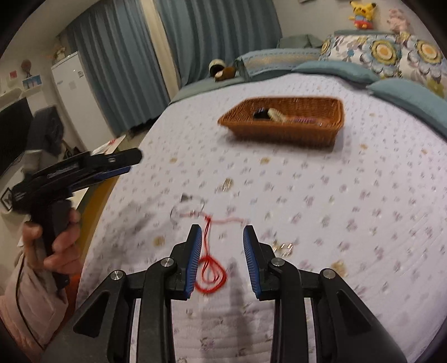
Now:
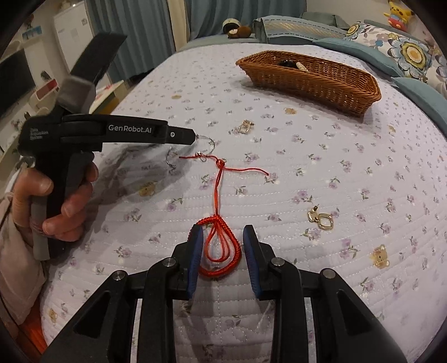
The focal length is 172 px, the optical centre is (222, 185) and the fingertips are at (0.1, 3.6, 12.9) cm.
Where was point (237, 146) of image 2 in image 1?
[220, 202]
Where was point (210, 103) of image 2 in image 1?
[200, 165]
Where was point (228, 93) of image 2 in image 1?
[215, 152]
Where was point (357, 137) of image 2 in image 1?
[324, 169]
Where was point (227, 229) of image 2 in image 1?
[216, 261]
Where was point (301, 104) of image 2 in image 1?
[275, 150]
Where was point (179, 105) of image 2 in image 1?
[176, 169]
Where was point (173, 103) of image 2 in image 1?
[171, 167]
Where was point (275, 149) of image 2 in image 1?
[250, 199]
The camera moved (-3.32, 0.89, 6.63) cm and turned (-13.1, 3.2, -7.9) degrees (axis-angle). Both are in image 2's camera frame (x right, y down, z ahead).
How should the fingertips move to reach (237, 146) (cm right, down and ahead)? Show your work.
In image 1: (220, 202)
Lens distortion: small
Corrected for the turn = (220, 202) rotated by (13.1, -3.2, 7.9) degrees = (211, 161)
Disparity in x = 211 - 237 = -26 px
Pixels from centre = 211 - 222 = -11 px
Depth = (focal length * move right - pixels from centre * move ahead) / disparity = (172 * (-3.32) - (-11) * 6.63) / (-26) = (-571.04 - (-72.93)) / (-26) = -498.11 / (-26) = 19.2 cm
Right of the camera = (x - centre x) * depth / focal length = (237 - 222) * 19.2 / 172 = 1.7 cm
Down from the camera = (y - centre y) * depth / focal length = (146 - 185) * 19.2 / 172 = -4.4 cm
From the fingertips = (right, down, depth) - fingertips = (1.7, -4.4, 19.2) - (0.1, 3.6, 12.9) = (1.6, -8.0, 6.3) cm
Between the fingers? no
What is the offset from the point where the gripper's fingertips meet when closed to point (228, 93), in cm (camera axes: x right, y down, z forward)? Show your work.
In image 1: (215, 152)
Lens distortion: too large to triangulate
Estimated depth: about 28.6 cm
Right of the camera: about 1.1 cm
Down from the camera: about -17.0 cm
From the fingertips = (right, down, depth) - fingertips = (1.1, -17.0, 28.6) - (0.1, 3.6, 12.9) = (1.0, -20.6, 15.7) cm
Between the fingers? no
